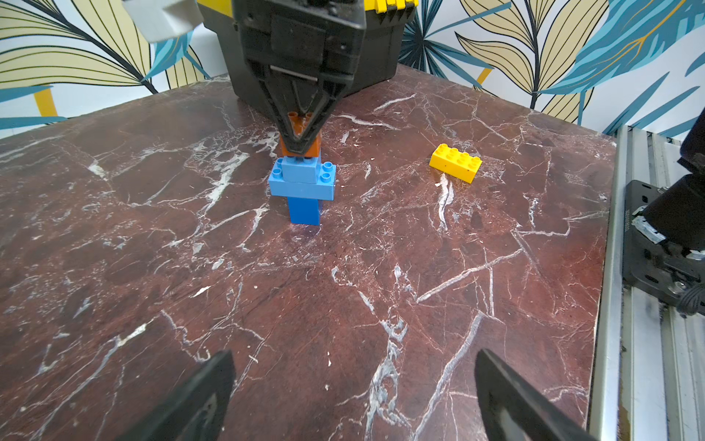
Not the pixel distance, the real one: how far is the spot at pixel (633,408) from the spot at pixel (498,88), in cm?
60.7 centimetres.
What is the distance between the camera and the spot at pixel (459,264), in cm?
26.2 centimetres.
Please determine how far apart the spot at pixel (459,264) and the spot at pixel (97,125) are. Use cm.
55.0 centimetres.
Distance of the spot at pixel (614,154) relative to the spot at pixel (297,380), in cm?
58.8 centimetres.
